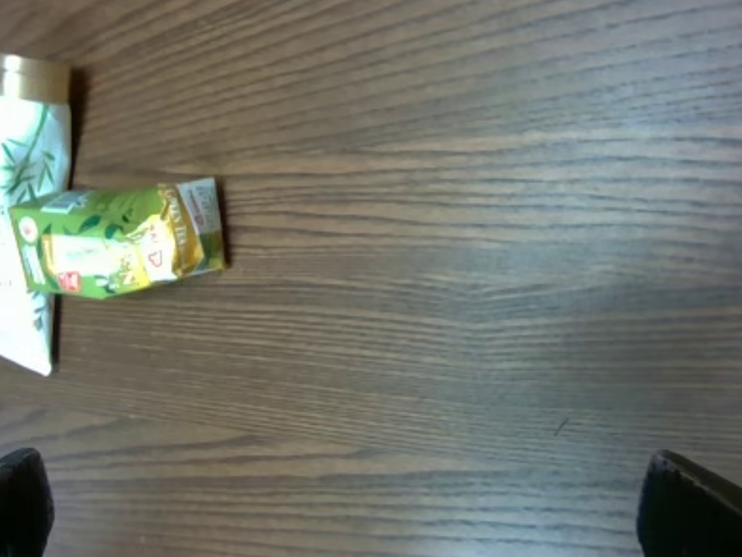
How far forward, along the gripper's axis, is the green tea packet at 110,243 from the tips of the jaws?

243 millimetres.

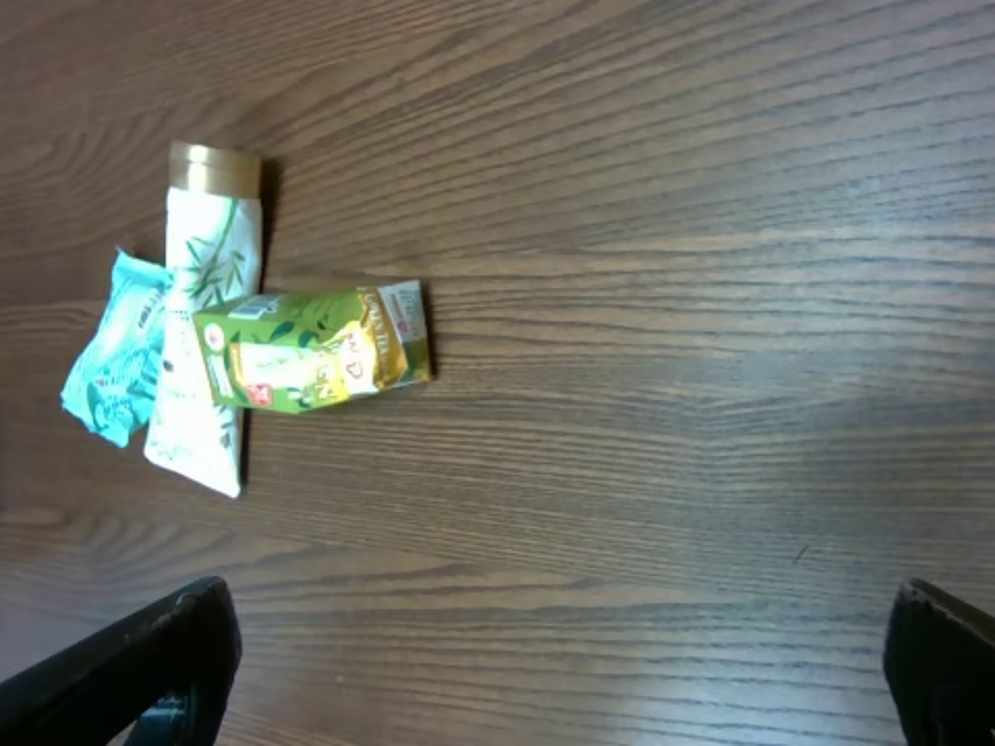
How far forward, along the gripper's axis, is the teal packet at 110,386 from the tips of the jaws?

317 millimetres.

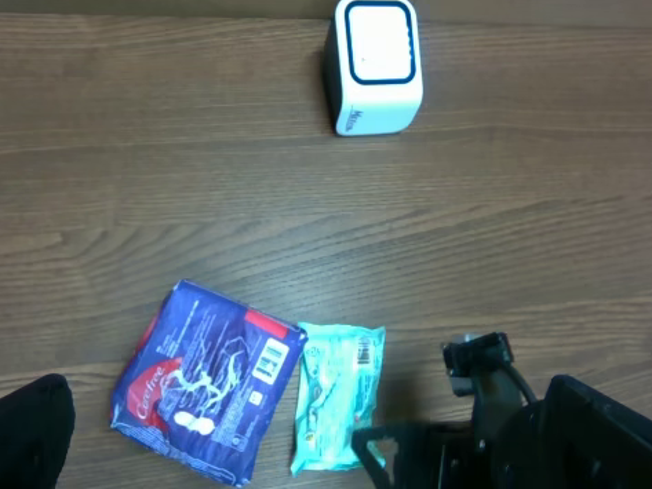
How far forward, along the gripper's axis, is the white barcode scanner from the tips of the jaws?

407 millimetres.

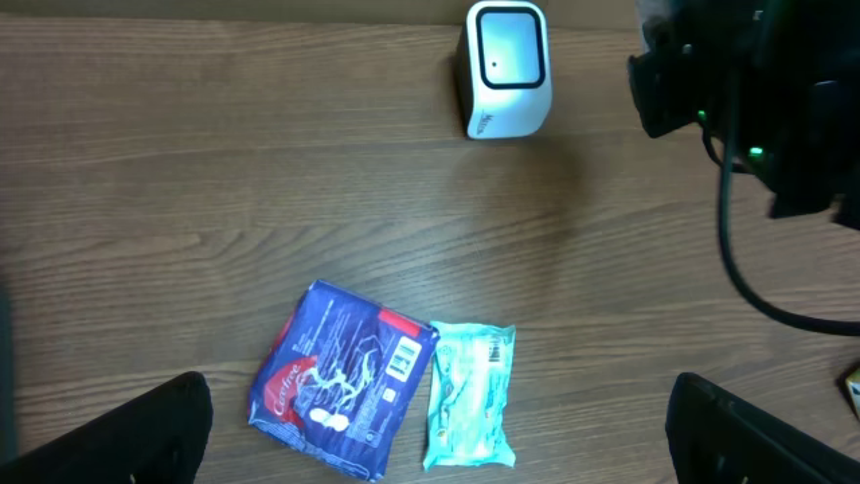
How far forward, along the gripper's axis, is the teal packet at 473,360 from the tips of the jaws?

241 millimetres.

